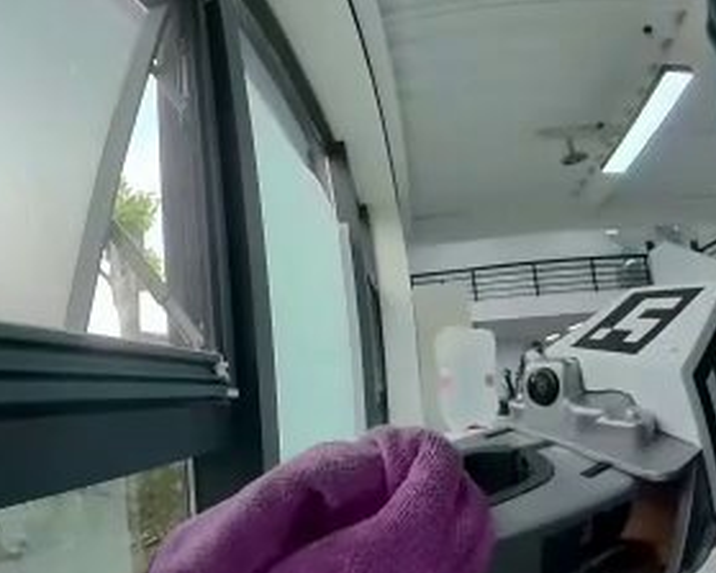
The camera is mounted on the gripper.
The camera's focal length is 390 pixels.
pixel 296,355 depth from viewpoint (metres)	1.12
distance to pixel 488,152 minus distance to pixel 314,132 (metres)	1.08
depth at pixel 298,515 (metres)	0.10
estimated 3D distance, pixel 504,307 to pixel 314,132 (metres)	3.10
pixel 434,160 depth value (metres)	3.39
farther from camera (pixel 129,558 vs pixel 504,307)	pixel 504,307
